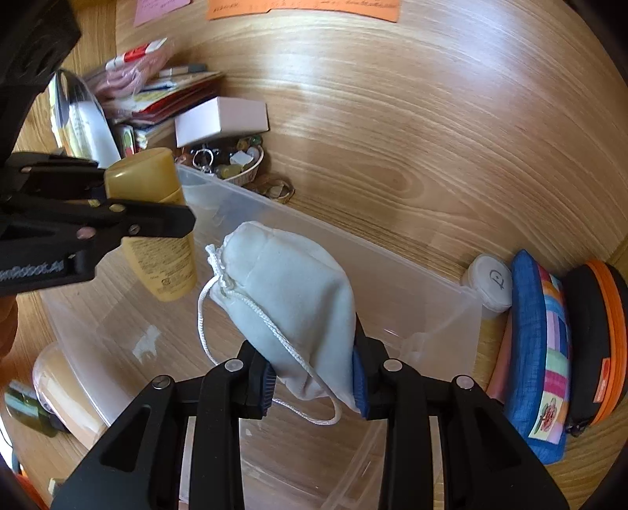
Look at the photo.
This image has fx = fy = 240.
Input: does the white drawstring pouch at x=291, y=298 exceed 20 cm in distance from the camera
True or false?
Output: False
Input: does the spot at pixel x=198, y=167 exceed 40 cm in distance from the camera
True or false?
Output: False
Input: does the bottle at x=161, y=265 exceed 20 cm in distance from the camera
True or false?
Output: False
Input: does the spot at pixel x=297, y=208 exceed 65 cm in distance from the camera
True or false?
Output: False
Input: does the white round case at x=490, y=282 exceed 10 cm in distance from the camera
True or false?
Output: True
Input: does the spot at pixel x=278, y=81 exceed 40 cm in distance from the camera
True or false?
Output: False
